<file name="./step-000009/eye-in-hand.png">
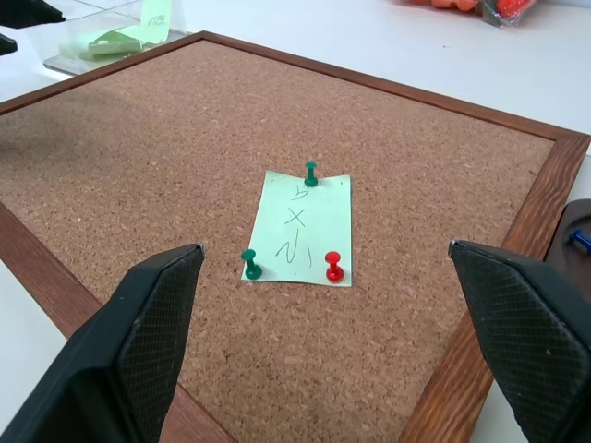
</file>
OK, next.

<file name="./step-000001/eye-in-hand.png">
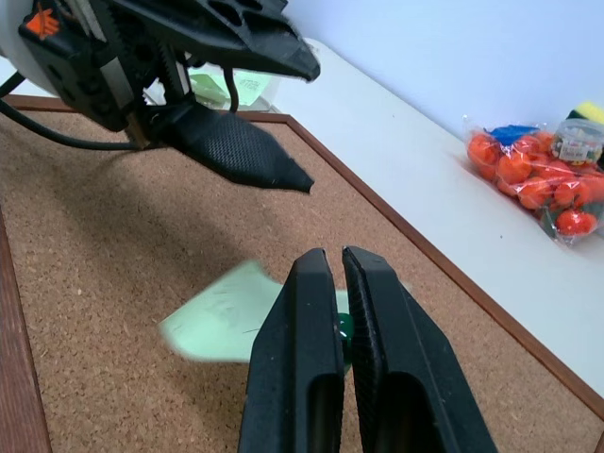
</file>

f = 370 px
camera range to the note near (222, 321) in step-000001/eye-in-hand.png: 17.6cm
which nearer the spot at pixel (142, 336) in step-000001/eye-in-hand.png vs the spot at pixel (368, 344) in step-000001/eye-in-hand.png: the spot at pixel (368, 344) in step-000001/eye-in-hand.png
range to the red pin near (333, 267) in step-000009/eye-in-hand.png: 16.3cm
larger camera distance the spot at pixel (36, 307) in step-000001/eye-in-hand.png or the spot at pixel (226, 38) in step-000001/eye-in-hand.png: the spot at pixel (36, 307) in step-000001/eye-in-hand.png
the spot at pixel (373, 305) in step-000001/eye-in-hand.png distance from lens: 7.0cm
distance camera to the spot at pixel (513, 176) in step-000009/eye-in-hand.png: 21.3cm
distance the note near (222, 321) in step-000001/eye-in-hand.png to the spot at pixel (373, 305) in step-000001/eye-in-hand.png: 12.1cm
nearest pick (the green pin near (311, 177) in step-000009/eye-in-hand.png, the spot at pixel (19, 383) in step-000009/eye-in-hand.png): the spot at pixel (19, 383) in step-000009/eye-in-hand.png
